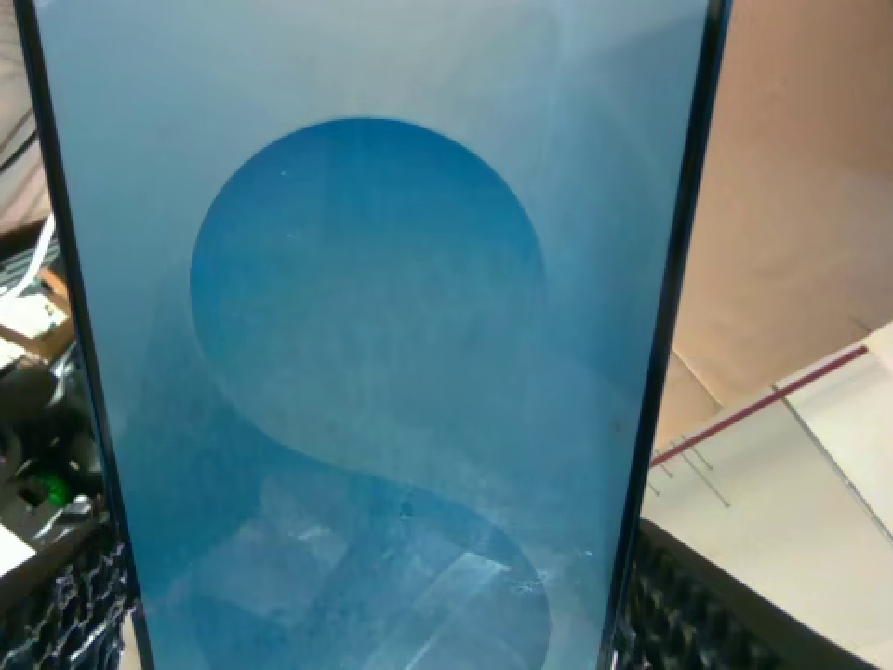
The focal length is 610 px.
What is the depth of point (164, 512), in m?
0.086
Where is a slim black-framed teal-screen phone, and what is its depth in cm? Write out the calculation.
Position in the image: (373, 183)
Endpoints: (79, 334), (670, 334)
Size in the image = 670 − 79 = 591 px
True size ≈ 7.6 cm
Depth = focal length × true size / size in the image = 610 × 7.6 / 591 = 7.8 cm
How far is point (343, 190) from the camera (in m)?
0.073
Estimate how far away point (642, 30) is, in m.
0.066
